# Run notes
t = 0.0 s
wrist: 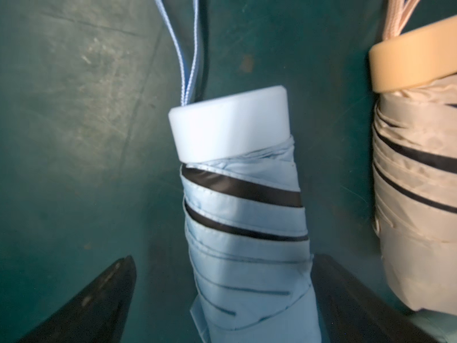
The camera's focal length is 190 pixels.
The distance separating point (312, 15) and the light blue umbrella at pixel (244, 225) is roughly 10.8 centimeters.
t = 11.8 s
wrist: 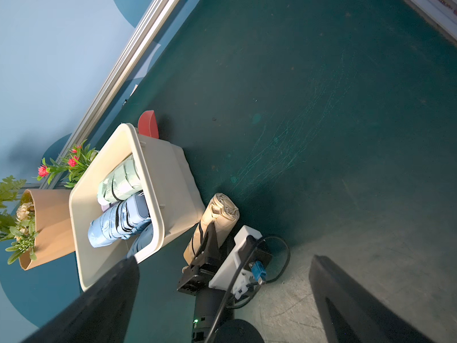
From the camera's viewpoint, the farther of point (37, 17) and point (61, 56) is point (61, 56).
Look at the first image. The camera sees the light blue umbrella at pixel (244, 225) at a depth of 8.4 centimeters.
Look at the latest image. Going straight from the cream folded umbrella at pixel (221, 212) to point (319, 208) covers 15.8 centimeters.
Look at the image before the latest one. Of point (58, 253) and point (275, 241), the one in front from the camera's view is point (275, 241).
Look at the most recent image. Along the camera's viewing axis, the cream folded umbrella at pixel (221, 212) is 34.4 centimeters out.
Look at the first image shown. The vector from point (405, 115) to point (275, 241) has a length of 9.7 centimeters.
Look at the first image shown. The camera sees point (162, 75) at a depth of 9.5 centimeters.
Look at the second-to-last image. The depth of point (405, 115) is 10.8 centimeters.
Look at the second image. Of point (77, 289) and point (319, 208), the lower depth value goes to point (319, 208).
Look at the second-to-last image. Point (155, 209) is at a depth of 11.4 centimeters.
